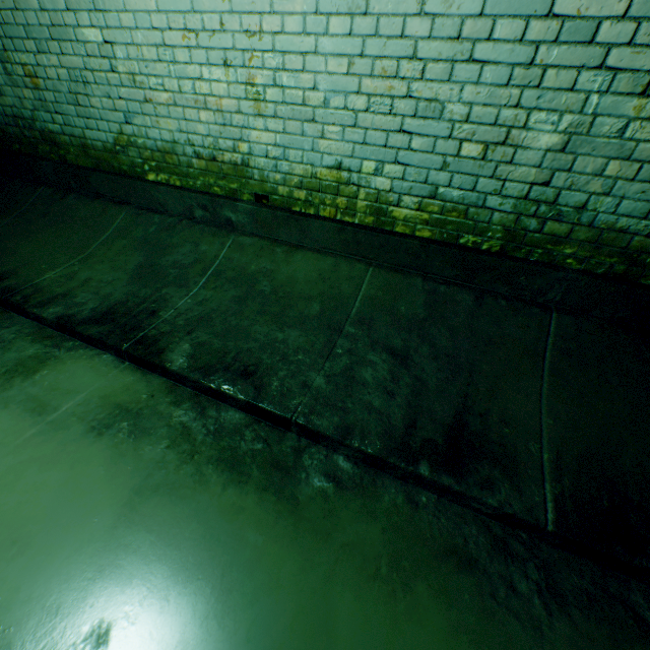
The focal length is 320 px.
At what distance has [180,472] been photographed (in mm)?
1614

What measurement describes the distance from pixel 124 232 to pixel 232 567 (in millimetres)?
2977

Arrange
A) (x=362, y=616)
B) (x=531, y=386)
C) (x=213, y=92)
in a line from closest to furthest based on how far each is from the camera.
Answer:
1. (x=362, y=616)
2. (x=531, y=386)
3. (x=213, y=92)

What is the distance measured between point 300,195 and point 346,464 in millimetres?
2034

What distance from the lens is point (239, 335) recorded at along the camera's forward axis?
7.38 feet

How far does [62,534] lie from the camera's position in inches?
54.0

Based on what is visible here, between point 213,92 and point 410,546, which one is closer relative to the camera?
point 410,546

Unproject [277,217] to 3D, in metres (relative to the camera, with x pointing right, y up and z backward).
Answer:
(-0.39, 0.89, -2.71)

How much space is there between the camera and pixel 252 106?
7.88 feet

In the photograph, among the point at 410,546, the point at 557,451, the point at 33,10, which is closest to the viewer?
the point at 410,546

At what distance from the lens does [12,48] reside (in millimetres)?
2998

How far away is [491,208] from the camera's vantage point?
84.2 inches

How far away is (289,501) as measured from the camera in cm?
154

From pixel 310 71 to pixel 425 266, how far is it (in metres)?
1.52

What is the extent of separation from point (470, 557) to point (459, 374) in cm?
95

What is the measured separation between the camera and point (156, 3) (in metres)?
2.28

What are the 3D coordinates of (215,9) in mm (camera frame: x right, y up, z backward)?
(-724, 2092, -2156)

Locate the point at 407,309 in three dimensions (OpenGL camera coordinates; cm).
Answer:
(59, 11, -230)

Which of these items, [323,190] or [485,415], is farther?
[323,190]

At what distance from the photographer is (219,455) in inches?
67.0

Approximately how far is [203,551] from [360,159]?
8.00 feet

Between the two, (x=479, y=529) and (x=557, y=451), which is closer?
(x=479, y=529)

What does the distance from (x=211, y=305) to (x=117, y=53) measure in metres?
2.19
